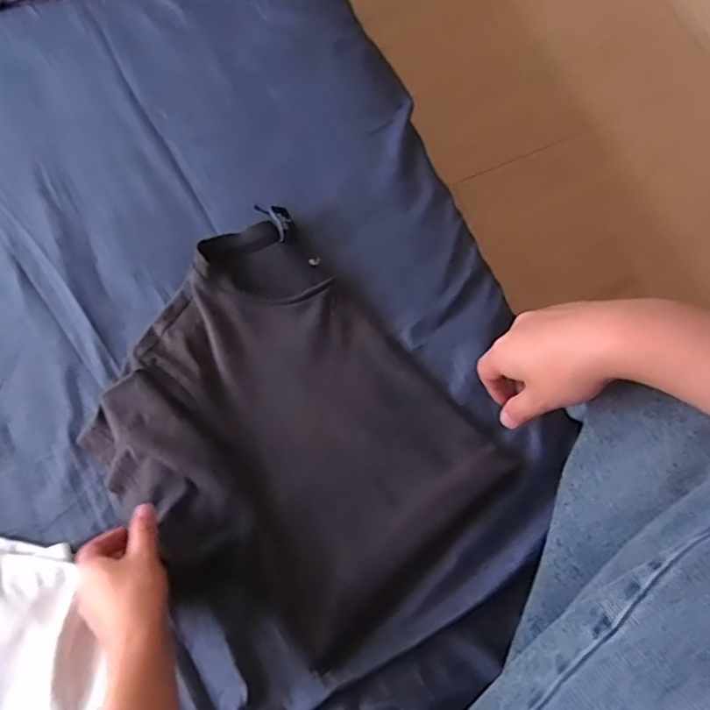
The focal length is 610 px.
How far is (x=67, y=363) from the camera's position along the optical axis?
0.602 meters

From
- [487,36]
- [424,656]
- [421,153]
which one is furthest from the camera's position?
[487,36]

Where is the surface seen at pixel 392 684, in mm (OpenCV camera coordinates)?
(31, 271, 506)

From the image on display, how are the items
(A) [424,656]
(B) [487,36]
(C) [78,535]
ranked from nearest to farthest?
(A) [424,656] → (C) [78,535] → (B) [487,36]

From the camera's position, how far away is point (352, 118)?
2.226ft

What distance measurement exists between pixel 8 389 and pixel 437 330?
1.386 feet

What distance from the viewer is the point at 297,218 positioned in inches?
24.53

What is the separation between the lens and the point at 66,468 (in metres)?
0.579

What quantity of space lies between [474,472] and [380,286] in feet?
0.668

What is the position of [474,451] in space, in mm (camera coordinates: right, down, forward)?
(106, 86, 543)

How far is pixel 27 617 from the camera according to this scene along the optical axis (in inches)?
20.22

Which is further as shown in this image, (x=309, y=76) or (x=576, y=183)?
(x=576, y=183)

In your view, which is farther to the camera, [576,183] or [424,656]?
[576,183]

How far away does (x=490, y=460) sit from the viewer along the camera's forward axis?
21.18 inches

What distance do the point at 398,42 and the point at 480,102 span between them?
230mm

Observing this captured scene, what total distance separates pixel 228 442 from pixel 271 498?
64 mm

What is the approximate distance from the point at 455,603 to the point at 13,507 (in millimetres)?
409

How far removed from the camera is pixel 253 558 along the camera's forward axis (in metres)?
0.528

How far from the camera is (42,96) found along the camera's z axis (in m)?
0.690

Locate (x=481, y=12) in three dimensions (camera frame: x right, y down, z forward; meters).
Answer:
(0.236, -0.638, 1.144)

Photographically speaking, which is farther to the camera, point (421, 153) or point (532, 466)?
point (421, 153)

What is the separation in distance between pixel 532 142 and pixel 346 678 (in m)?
1.020

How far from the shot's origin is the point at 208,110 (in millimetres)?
680
